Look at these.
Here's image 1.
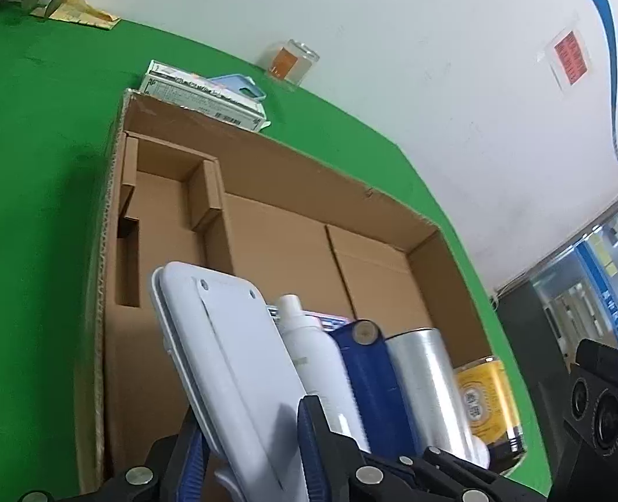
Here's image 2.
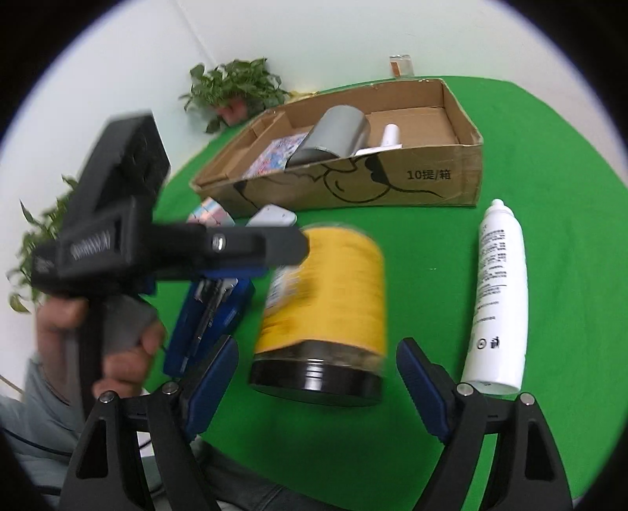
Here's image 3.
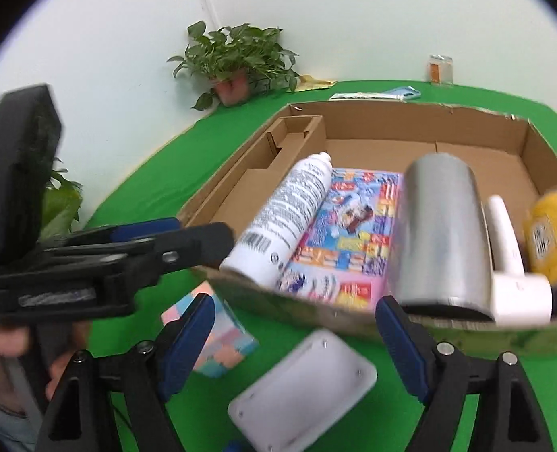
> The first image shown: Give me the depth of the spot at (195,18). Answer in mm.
667
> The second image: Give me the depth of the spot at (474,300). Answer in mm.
168
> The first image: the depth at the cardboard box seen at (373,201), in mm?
468
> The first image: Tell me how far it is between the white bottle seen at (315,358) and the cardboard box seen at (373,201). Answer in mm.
292
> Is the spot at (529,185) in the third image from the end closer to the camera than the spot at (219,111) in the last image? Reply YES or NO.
NO
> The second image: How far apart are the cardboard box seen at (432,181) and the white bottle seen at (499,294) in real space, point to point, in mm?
144
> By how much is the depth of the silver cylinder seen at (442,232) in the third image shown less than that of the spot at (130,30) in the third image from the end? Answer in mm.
439
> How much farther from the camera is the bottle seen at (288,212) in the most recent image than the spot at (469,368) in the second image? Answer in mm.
97
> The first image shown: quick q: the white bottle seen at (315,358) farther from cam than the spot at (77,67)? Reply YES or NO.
NO
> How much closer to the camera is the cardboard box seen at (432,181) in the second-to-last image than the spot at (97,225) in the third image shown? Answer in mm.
299
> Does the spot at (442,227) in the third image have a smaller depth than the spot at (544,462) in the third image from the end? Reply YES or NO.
YES
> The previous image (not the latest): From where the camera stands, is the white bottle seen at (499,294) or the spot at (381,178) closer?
white bottle seen at (499,294)
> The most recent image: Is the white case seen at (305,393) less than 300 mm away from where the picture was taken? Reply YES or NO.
YES
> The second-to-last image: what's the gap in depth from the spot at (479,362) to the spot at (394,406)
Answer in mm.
38
